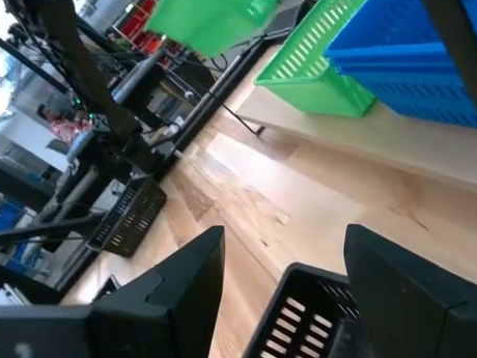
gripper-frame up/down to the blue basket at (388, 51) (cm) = 6 up
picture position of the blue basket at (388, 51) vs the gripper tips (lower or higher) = higher
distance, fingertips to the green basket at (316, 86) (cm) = 17
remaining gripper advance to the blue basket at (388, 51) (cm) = 7
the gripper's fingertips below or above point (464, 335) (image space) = above
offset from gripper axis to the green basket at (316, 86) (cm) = 3 right, 4 up
